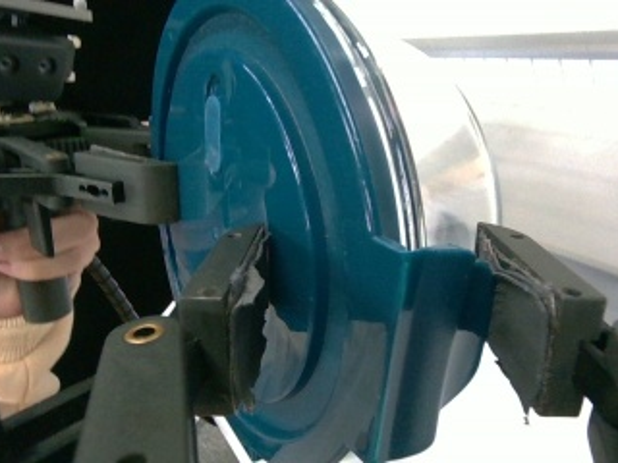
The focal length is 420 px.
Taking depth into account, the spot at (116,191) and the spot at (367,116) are 4.7 inches apart.
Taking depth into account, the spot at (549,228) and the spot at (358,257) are 11.3 inches apart.
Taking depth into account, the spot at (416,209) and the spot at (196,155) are 4.0 inches apart.
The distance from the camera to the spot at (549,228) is 12.0 inches.
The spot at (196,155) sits 6.1 inches from the camera.
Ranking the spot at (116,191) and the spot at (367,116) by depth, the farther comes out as the spot at (116,191).
